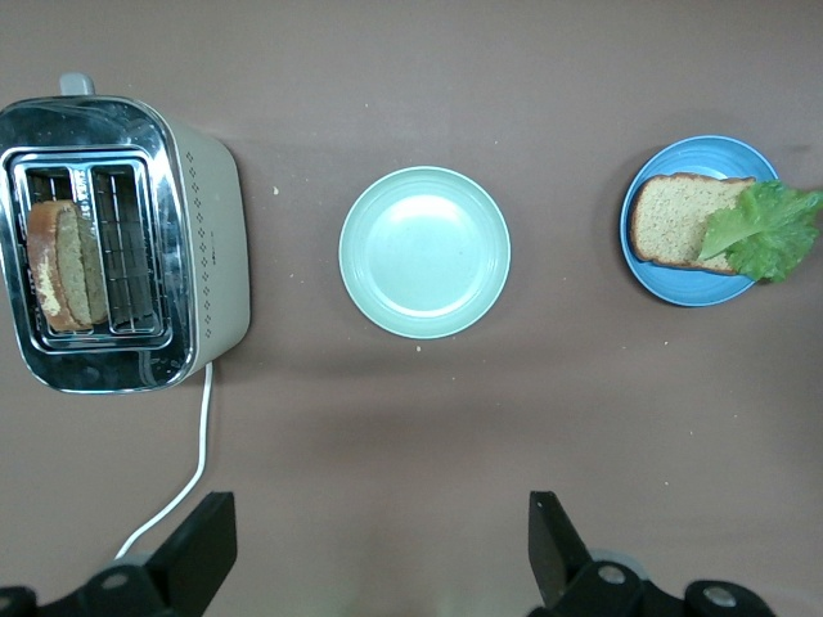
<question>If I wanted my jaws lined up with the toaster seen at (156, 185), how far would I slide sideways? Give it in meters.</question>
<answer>0.202 m left</answer>
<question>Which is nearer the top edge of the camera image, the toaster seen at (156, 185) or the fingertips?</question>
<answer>The toaster seen at (156, 185)</answer>
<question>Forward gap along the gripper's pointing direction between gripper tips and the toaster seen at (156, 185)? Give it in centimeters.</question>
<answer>25.2 cm</answer>
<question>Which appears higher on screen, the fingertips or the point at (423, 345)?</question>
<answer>The point at (423, 345)</answer>
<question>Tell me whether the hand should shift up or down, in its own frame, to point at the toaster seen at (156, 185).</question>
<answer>Up</answer>
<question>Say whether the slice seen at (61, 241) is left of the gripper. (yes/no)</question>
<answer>Yes</answer>
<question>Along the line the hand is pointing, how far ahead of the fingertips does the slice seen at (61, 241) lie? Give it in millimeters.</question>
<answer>222 mm</answer>
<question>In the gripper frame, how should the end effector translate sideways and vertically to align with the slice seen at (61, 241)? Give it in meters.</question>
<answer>0.261 m left, then 0.099 m up</answer>
